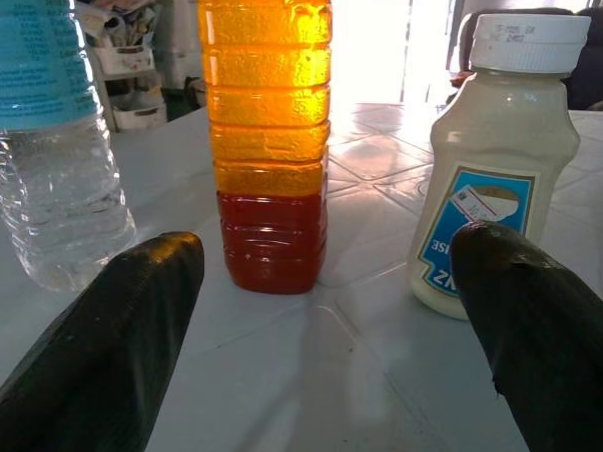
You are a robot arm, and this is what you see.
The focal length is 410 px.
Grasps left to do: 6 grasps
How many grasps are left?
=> There are 6 grasps left to do.
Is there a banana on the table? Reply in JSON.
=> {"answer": "no"}
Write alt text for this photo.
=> Several containers stand on a pale tabletop, seen between two dark gripper fingers.
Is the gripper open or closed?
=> The gripper is open.
Tell me if the spot at (x=87, y=246) is farther away than the spot at (x=496, y=169). Yes or no?
=> Yes
